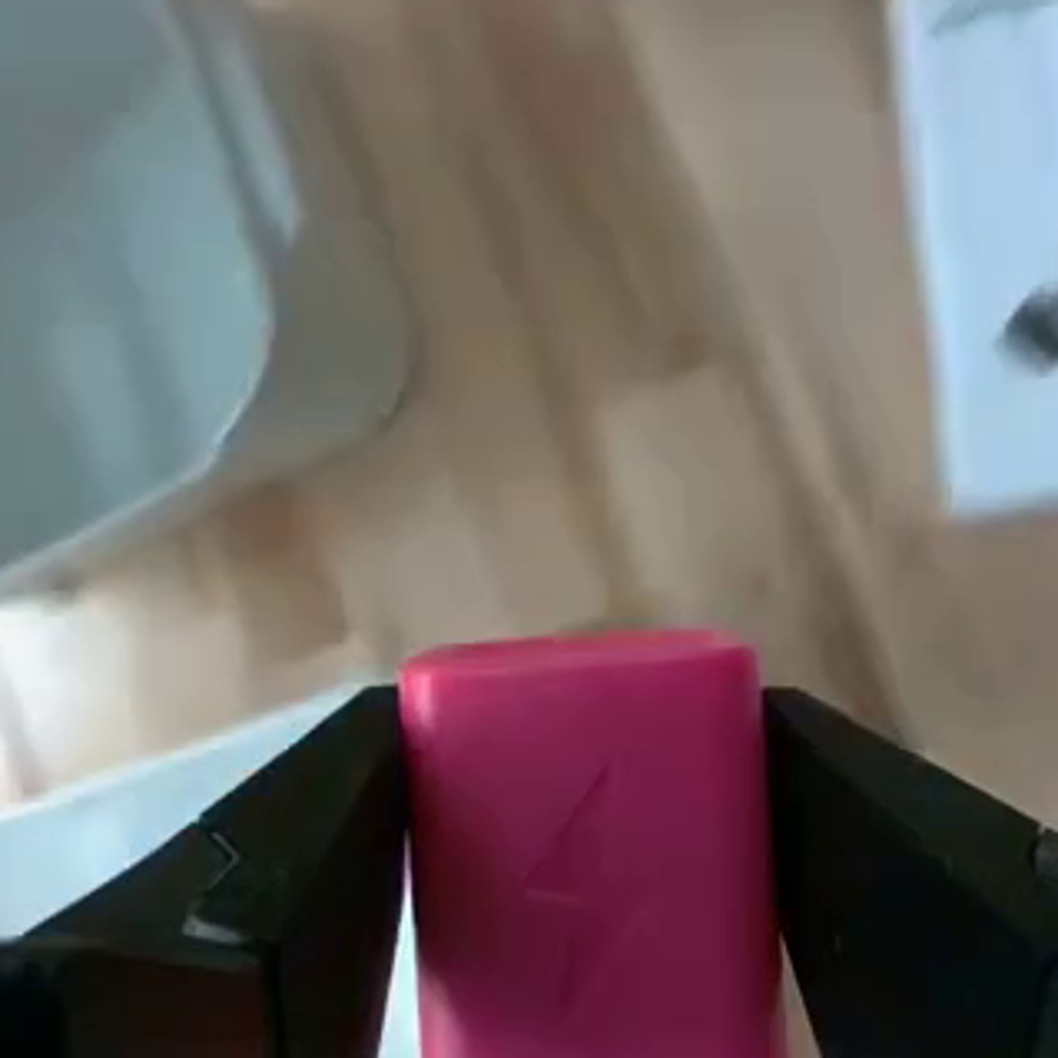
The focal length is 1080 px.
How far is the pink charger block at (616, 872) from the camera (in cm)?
9.4
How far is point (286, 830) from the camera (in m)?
0.074
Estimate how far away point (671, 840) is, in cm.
9.1
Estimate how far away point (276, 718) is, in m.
0.294
